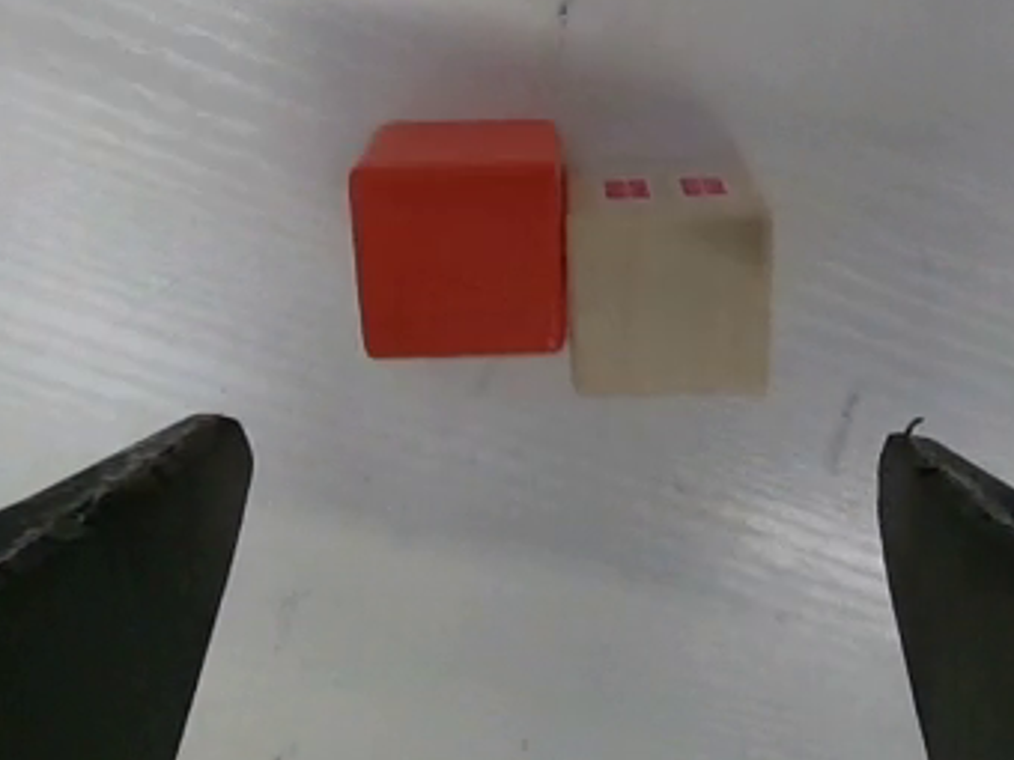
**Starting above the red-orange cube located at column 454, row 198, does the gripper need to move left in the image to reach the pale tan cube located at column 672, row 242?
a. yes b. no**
b

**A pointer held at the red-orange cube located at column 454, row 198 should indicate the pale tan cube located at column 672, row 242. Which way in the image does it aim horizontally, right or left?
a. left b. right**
b

